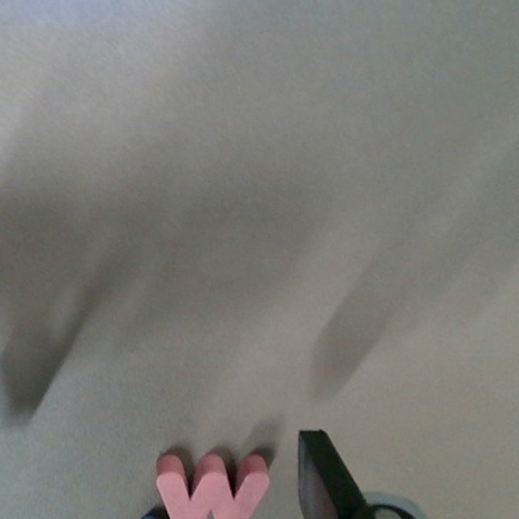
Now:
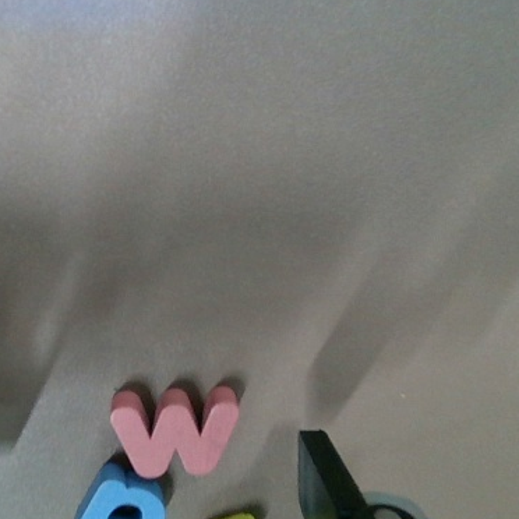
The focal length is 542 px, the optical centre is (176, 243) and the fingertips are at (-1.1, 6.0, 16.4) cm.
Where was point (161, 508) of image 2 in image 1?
out of view
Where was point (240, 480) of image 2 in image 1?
out of view
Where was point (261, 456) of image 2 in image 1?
out of view
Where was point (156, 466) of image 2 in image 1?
out of view
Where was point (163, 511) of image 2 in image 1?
out of view
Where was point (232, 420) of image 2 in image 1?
[262, 488]
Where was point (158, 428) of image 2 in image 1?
[197, 492]
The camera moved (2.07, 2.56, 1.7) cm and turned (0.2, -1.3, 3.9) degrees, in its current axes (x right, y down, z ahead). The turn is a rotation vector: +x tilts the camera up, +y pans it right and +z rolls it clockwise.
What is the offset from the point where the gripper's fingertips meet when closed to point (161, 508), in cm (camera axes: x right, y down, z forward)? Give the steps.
Match in image 1: out of view, so can't triangulate
Depth ≈ 15.6 cm
Right of the camera = (x − centre x) × depth ÷ focal length = (161 − 176) × 15.6 ÷ 542 = -0.4 cm
Down from the camera = (y − centre y) × depth ÷ focal length = (508 − 243) × 15.6 ÷ 542 = 7.6 cm
From the fingertips = (right, down, depth) − fingertips = (-0.4, 7.6, 15.6) − (-1.1, 6.0, 16.4) = (0.7, 1.6, -0.8) cm
Would closing now pinch that exact spot? maybe
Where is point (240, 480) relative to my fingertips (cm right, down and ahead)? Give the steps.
Match in image 1: out of view, so can't triangulate
Depth ≈ 16.6 cm
Right of the camera = (x − centre x) × depth ÷ focal length = (240 − 176) × 16.6 ÷ 542 = 2.0 cm
Down from the camera = (y − centre y) × depth ÷ focal length = (480 − 243) × 16.6 ÷ 542 = 7.3 cm
From the fingertips = (right, down, depth) − fingertips = (2.0, 7.3, 16.6) − (-1.1, 6.0, 16.4) = (3.1, 1.3, 0.2) cm
Would closing now pinch that exact spot? maybe
